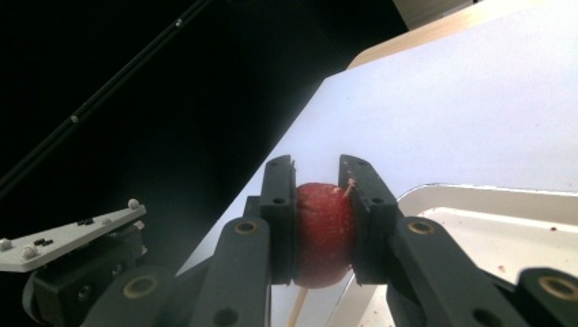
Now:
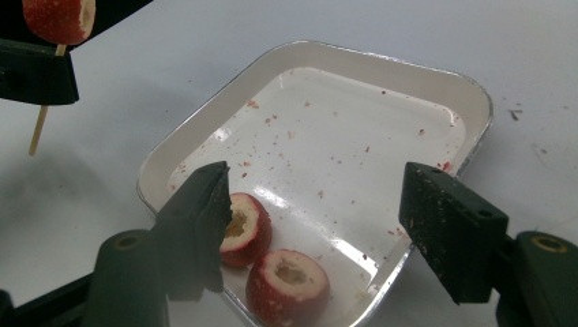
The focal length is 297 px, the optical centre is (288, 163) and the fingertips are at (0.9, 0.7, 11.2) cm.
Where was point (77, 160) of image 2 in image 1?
out of view
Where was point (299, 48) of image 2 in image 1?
[423, 192]
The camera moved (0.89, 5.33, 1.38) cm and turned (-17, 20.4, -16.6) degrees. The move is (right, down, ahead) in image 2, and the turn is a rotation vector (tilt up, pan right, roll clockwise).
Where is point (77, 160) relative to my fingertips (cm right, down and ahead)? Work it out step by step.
Same point in image 1: out of view, so can't triangulate
Estimated depth ~ 23.1 cm
Right of the camera ~ -16.6 cm
Down from the camera ~ -0.2 cm
From the fingertips = (right, down, depth) - fingertips = (-16.6, -0.2, 23.1) - (0.9, 0.7, 11.2) = (-17.5, -0.9, 11.9) cm
If I closed now, would that point be between the fingertips? no
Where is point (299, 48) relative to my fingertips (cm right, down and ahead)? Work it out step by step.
Same point in image 1: (423, 192)
Lens distortion: small
Without the rotation = (423, 192) rotated by (17, -20.4, 16.6) degrees = (310, 125)
Parallax in y = 125 - 48 = 77 px
Pixels from centre = 125 - 163 = -38 px
Depth = (focal length * move down - pixels from centre * move ahead) / parallax = (297 * 5.33 - (-38) * 1.38) / 77 = (1583.01 - (-52.44)) / 77 = 1635.45 / 77 = 21.2 cm
Right of the camera = (x - centre x) * depth / focal length = (299 - 288) * 21.2 / 297 = 0.8 cm
Down from the camera = (y - centre y) * depth / focal length = (48 - 163) * 21.2 / 297 = -8.2 cm
From the fingertips = (right, down, depth) - fingertips = (0.8, -8.2, 21.2) - (0.9, 0.7, 11.2) = (-0.1, -8.9, 10.0) cm
If I closed now, would that point be between the fingertips? no
